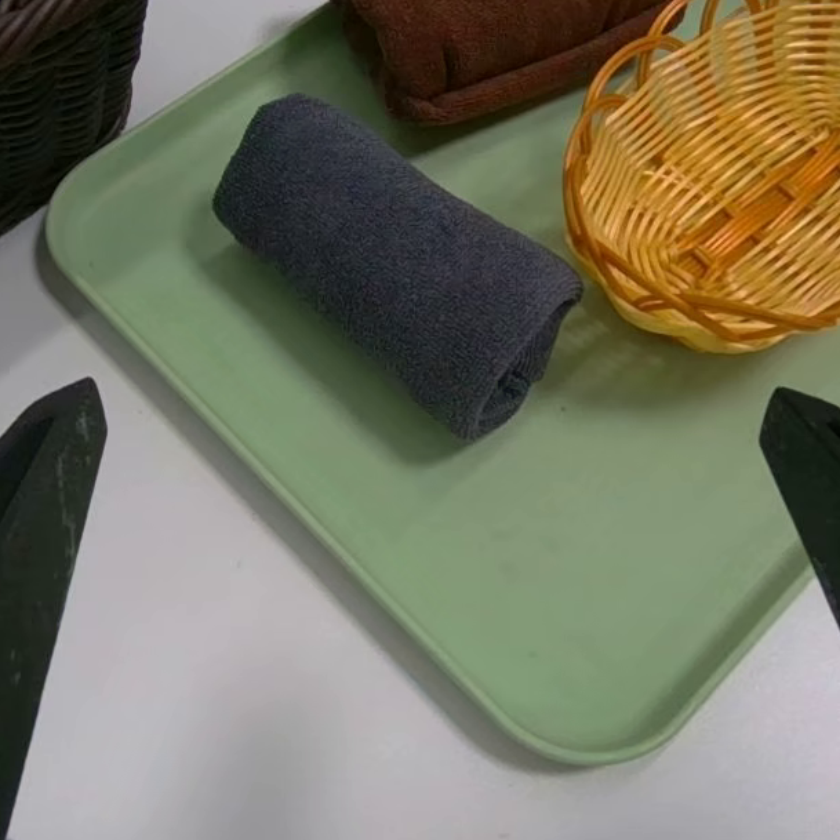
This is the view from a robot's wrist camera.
Would rotating the camera to the right push the green tray at (574, 551) further from the centre of view? no
To centre the green tray at (574, 551), which direction would be productive to pan, left or right? right
Which way should the small yellow wicker basket at (807, 144) slide to reach the nearer side edge of the photo, right or left? right
